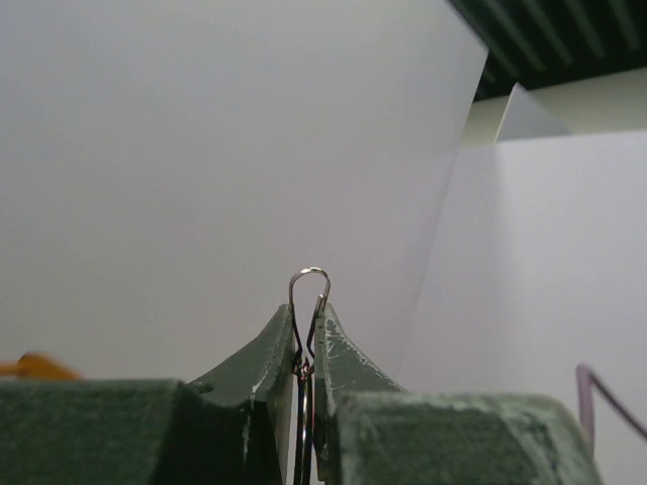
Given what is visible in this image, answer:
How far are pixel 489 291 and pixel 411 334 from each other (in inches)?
8.72

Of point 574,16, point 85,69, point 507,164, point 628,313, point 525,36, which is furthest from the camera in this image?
point 525,36

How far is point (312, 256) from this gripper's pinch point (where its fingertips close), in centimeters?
63.1

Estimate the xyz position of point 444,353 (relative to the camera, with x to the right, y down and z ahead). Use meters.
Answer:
(0.257, 0.238, 0.872)

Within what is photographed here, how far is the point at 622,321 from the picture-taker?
636 mm

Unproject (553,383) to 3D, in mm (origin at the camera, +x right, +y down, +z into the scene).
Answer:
(395, 241, 684)

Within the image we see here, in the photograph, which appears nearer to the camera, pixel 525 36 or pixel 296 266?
pixel 296 266

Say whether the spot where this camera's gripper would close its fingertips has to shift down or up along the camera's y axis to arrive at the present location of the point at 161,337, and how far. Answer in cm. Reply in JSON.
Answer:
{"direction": "down", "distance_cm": 12.3}

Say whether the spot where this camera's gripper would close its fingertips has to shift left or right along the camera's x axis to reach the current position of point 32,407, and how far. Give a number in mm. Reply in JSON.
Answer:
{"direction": "left", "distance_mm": 16}

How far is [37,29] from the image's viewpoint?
0.482 m

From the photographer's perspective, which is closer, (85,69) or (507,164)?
(85,69)

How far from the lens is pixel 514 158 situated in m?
0.888

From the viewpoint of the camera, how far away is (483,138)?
2.990 m

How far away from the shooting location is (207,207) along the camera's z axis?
646 mm

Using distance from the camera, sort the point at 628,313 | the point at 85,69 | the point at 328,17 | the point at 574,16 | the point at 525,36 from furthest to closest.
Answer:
the point at 525,36
the point at 574,16
the point at 328,17
the point at 628,313
the point at 85,69

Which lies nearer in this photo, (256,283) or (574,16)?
(256,283)

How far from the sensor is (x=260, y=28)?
65.3 cm

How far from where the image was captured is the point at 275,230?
2.378 feet

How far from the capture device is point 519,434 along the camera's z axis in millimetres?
32

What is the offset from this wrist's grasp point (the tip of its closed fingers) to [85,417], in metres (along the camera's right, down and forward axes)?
(-0.012, -0.011, -0.116)

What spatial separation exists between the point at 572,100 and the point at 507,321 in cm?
268.4

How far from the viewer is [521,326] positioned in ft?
2.488

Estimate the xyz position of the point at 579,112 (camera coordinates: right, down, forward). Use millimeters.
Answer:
(1739, -924, 2692)

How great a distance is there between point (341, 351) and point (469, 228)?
2.919ft

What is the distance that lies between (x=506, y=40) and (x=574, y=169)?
2620 mm

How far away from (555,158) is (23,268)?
3.121 feet

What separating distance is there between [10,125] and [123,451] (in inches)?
24.18
